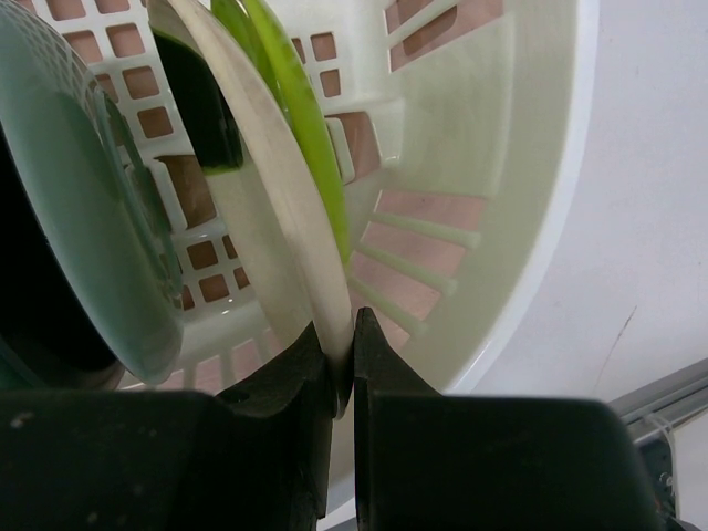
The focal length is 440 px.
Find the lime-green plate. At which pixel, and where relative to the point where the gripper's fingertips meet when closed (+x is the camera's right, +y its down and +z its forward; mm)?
(293, 100), offset (-15, -68, -19)

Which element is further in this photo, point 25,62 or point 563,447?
point 25,62

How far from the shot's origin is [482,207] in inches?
7.14

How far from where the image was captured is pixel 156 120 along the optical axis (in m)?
0.246

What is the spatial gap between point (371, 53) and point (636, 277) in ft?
1.037

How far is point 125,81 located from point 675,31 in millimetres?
426

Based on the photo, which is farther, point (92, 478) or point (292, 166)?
point (292, 166)

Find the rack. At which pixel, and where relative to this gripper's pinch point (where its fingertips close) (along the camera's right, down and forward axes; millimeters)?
(520, 166), offset (66, -56, 17)

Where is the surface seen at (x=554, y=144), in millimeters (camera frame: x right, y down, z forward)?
(68, -42, 154)

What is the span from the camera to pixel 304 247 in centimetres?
10.5

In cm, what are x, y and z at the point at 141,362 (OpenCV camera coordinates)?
(-7.7, 3.4, 14.9)

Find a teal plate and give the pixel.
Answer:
(77, 188)

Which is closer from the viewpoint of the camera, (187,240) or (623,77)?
(187,240)

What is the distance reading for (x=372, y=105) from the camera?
9.85 inches

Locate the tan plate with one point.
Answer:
(249, 211)

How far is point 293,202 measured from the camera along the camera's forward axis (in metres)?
0.104

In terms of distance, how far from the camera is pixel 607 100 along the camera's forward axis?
0.355 meters

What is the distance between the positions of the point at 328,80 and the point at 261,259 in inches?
5.94

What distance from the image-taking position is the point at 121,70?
0.772ft

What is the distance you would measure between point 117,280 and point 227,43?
76 mm

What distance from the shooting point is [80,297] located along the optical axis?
0.398ft
